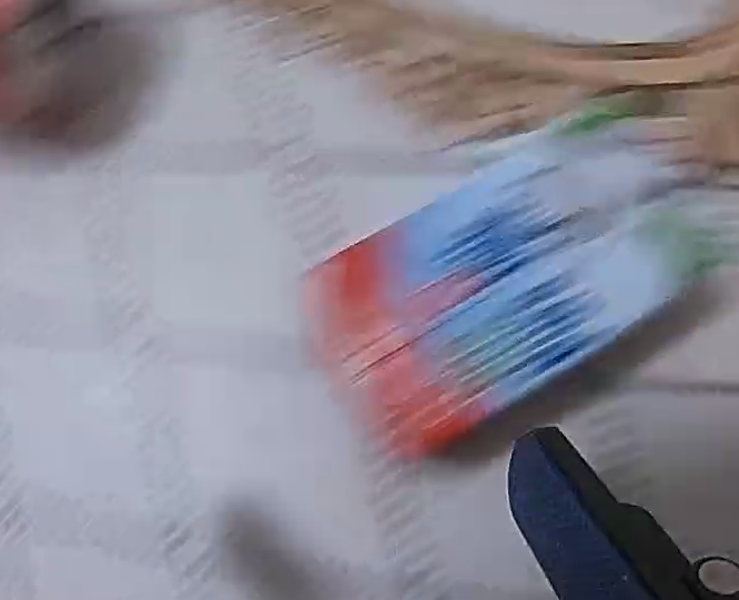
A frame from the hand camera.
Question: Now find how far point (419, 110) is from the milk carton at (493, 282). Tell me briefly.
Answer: About 66 millimeters, straight-line.

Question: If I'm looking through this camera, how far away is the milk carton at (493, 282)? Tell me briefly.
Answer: It's about 142 millimeters away.

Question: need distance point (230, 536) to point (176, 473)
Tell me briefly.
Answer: Estimated: 22 millimeters.

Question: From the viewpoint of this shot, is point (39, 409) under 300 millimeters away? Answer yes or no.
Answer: yes

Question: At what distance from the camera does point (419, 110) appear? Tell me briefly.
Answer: That's 185 millimeters.

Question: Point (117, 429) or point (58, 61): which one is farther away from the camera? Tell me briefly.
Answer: It would be point (58, 61).

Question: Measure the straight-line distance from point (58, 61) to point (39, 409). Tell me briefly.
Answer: Estimated: 119 millimeters.

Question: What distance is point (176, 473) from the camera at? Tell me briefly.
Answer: 168 millimeters, roughly.

